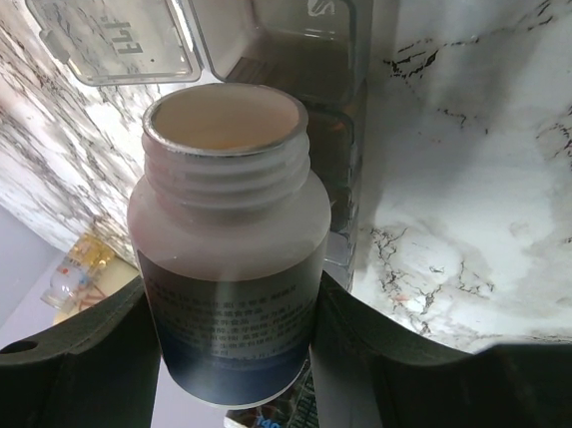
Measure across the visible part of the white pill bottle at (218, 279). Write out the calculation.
Physical span ~ 8.5 cm
Opposite edges: (199, 397), (250, 85)
Apparent span = sqrt((250 - 199)**2 + (397 - 85)**2) = 316 px
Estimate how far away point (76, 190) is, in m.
0.35
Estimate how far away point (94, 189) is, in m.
0.32
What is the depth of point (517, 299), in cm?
16.4
